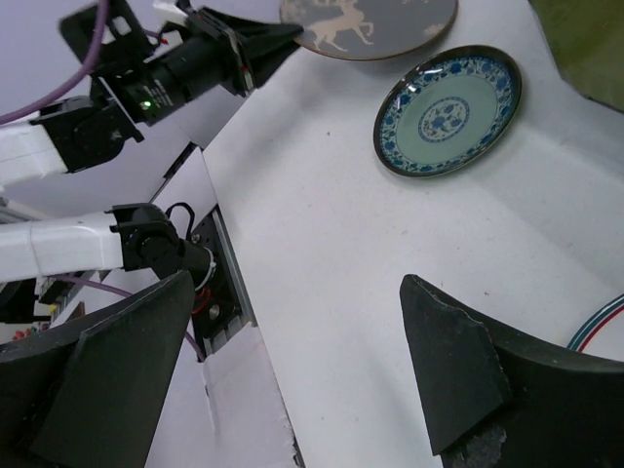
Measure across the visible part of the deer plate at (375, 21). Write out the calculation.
Physical size ≈ 16.3 cm
Opposite edges: (304, 30), (447, 30)
Size in the image = 447 − 304 = 143 px
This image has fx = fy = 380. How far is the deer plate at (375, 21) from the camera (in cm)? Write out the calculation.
Distance from the camera = focal length × physical size / size in the image = 380 × 16.3 / 143 = 43.3 cm
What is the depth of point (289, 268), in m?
0.460
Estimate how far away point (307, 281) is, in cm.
43.3
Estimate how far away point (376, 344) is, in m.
0.347
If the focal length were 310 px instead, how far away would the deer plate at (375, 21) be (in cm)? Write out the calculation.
Distance from the camera = focal length × physical size / size in the image = 310 × 16.3 / 143 = 35.3 cm
